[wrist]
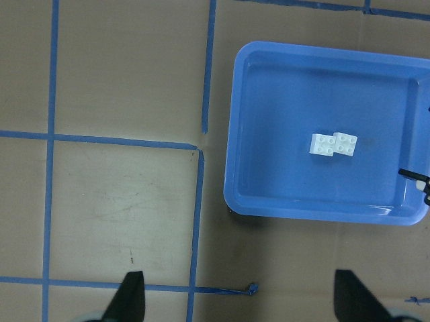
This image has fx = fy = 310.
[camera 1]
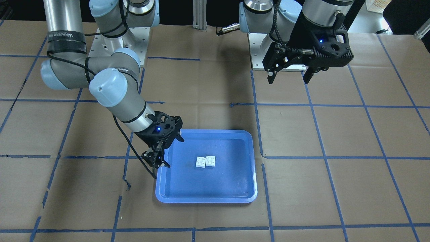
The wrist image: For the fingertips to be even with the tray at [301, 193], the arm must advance 0.359 meters.
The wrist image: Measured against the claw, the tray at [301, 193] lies right.
